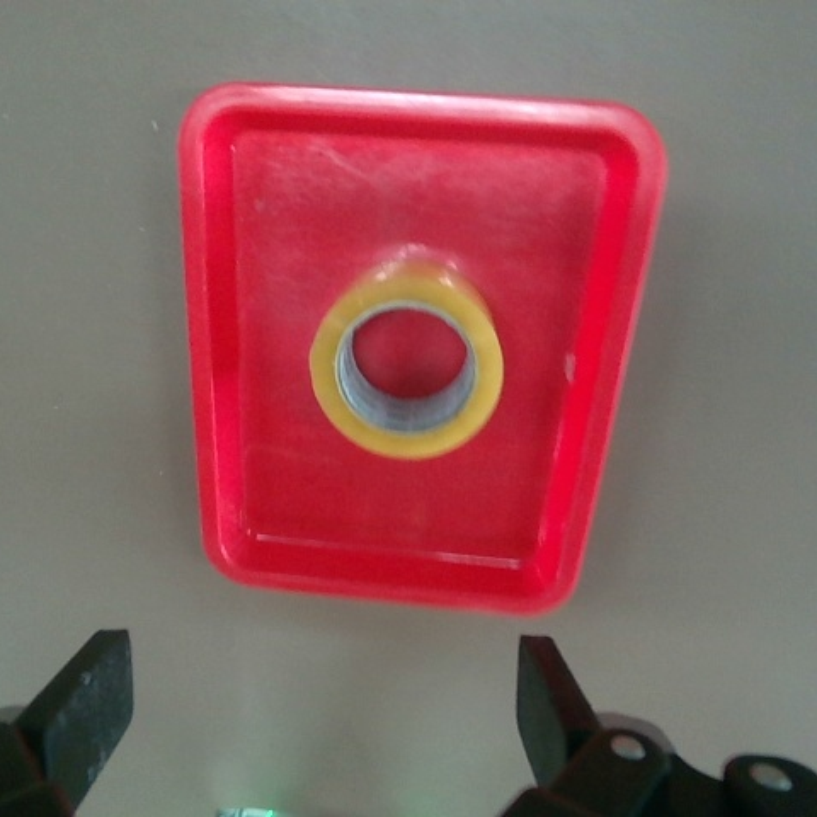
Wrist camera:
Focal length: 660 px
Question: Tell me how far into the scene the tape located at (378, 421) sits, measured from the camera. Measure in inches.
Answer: approx. 16.0 inches

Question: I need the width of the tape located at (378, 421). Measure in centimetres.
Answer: approx. 11.3 centimetres

